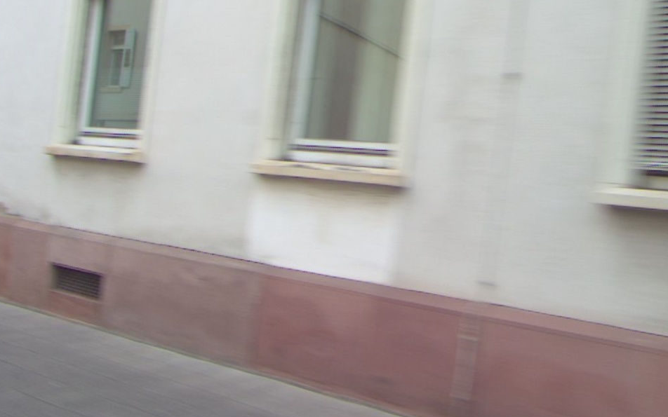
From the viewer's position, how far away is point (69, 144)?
25.7 ft

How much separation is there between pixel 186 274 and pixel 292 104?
176cm

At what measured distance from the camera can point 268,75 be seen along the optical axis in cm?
609

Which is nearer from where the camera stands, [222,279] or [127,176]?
[222,279]

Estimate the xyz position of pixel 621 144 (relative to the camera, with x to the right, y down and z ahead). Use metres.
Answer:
(1.83, -0.39, 4.27)

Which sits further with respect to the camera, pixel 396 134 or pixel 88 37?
pixel 88 37

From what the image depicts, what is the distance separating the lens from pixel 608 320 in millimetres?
4212

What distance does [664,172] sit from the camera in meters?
4.18

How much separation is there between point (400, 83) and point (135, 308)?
322 centimetres

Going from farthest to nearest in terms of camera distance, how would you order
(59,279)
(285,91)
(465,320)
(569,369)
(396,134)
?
1. (59,279)
2. (285,91)
3. (396,134)
4. (465,320)
5. (569,369)

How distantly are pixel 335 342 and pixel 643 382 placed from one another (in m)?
2.29

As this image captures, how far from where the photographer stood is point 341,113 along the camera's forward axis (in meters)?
8.92

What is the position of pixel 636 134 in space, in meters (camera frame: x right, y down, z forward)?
(1.93, -0.46, 4.26)

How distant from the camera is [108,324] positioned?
22.9 ft

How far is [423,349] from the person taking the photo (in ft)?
16.0

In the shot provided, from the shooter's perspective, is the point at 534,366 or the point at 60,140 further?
the point at 60,140

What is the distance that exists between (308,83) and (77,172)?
2.94 metres

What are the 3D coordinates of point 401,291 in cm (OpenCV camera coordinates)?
(50, 59, 509)

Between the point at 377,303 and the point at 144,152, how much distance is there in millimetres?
3084

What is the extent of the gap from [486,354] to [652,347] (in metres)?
1.09

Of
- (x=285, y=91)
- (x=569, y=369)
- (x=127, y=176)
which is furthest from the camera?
(x=127, y=176)

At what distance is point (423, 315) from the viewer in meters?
4.91

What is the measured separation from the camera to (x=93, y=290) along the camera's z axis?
23.8ft
